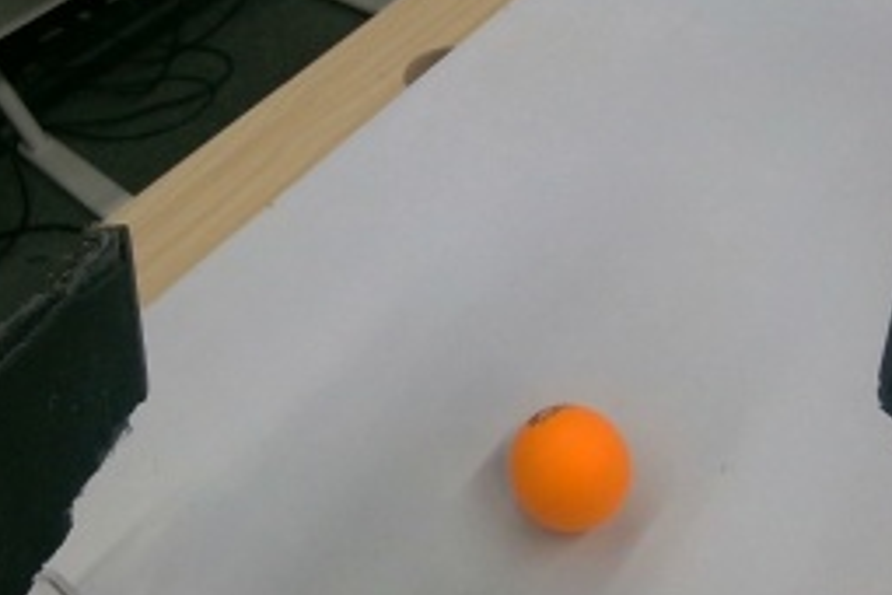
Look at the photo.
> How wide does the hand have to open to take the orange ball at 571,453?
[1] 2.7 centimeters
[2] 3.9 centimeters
2
